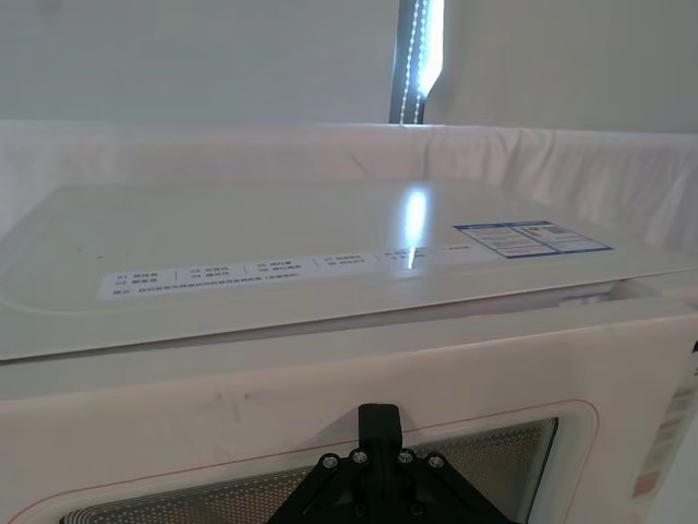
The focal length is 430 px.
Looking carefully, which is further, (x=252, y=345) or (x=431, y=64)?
(x=431, y=64)

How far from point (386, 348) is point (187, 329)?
82 mm

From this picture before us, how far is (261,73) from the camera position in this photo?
2.150 ft

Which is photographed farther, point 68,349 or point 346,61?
point 346,61

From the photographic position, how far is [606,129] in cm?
86.3

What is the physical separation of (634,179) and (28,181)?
2.631 ft

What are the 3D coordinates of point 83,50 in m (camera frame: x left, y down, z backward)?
(0.358, -0.280, -0.568)

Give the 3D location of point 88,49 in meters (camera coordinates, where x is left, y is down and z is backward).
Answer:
(0.352, -0.283, -0.571)

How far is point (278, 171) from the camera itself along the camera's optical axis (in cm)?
47.1

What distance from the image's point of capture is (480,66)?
0.753 metres

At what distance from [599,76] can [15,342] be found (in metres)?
0.964

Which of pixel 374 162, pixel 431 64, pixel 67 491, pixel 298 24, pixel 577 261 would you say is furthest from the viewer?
pixel 431 64

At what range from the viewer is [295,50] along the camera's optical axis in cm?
65.8

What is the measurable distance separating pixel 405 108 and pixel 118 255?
1.991 feet

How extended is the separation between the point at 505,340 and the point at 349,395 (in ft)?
0.229

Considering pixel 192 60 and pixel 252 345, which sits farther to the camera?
pixel 192 60

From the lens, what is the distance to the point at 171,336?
0.173m

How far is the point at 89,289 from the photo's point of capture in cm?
19.8

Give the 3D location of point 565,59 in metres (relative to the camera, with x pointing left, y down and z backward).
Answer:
(-0.391, -0.372, -0.787)

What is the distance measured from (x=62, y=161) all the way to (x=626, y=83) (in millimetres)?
951

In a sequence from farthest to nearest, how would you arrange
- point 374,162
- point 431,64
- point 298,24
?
point 431,64
point 298,24
point 374,162

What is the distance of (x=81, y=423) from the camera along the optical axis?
0.154 m

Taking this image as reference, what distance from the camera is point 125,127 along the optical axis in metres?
0.418
